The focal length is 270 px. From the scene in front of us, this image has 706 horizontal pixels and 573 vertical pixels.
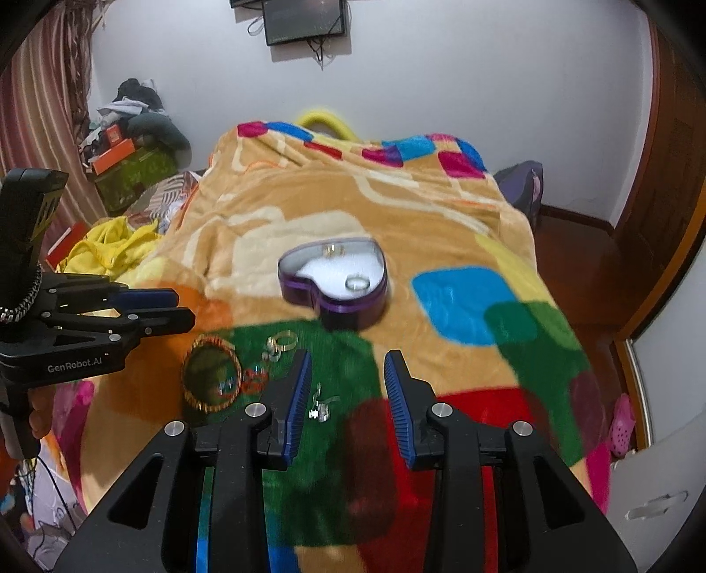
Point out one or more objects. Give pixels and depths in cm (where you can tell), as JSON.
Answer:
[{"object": "purple box", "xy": [335, 282], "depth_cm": 24.0}, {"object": "blanket", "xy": [441, 228], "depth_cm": 32.1}, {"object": "bangle", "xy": [212, 374]}, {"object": "silver ring", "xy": [356, 283]}]

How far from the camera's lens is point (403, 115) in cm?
115.7

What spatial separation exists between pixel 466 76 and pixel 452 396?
4.777ft

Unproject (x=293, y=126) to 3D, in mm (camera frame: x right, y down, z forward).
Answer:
(-153, -506, 715)

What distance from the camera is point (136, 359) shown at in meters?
0.17

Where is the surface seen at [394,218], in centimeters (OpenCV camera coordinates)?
(6.5, -9.5, 33.9)

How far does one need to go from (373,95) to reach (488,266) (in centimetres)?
127.1

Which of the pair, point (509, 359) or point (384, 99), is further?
point (384, 99)

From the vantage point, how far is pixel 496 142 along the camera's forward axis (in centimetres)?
114.0

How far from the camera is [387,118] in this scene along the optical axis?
3.897 feet

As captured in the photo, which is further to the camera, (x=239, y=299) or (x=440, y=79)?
(x=440, y=79)

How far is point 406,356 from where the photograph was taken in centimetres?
19.2

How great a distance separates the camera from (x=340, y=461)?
14.3cm

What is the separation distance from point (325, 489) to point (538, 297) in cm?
27.0

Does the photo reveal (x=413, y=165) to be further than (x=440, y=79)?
No

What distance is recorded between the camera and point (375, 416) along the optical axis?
16.4cm

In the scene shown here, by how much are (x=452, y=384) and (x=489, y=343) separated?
0.184 feet

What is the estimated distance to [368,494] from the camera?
0.416 feet
